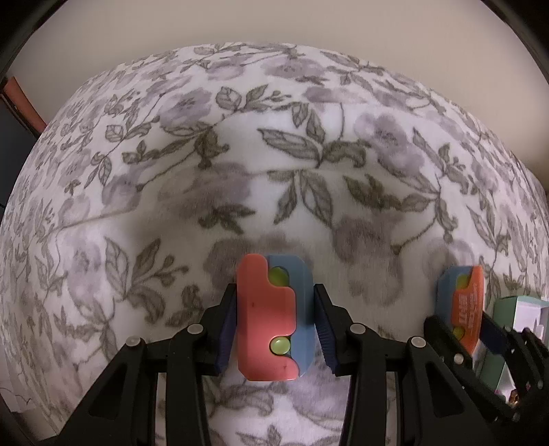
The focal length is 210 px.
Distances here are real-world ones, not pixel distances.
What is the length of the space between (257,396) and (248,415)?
0.058 ft

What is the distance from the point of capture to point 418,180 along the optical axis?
14.8cm

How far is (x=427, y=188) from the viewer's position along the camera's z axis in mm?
146

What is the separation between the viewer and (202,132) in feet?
0.542

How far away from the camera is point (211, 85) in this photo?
0.190 metres

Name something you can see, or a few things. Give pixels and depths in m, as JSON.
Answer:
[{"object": "floral blanket", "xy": [274, 103], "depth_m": 0.175}, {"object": "pink-and-blue carrot knife", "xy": [271, 319], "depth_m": 0.100}]

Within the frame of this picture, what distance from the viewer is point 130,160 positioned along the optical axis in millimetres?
161

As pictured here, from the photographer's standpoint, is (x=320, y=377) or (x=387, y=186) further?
(x=387, y=186)

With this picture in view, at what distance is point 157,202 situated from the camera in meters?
0.144

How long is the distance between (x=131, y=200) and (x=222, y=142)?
9.2cm

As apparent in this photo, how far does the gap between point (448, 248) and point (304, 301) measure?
0.134m

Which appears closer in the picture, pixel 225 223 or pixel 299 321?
pixel 299 321

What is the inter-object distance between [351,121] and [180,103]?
0.180m

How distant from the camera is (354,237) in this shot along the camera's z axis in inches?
5.31

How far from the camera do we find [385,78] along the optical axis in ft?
0.647

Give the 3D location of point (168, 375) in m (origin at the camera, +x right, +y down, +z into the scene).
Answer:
(-0.033, 0.044, 0.050)

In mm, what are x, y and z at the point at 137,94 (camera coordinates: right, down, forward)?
(-191, -199, 199)

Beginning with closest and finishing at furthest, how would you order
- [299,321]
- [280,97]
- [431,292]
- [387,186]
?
[299,321], [431,292], [387,186], [280,97]
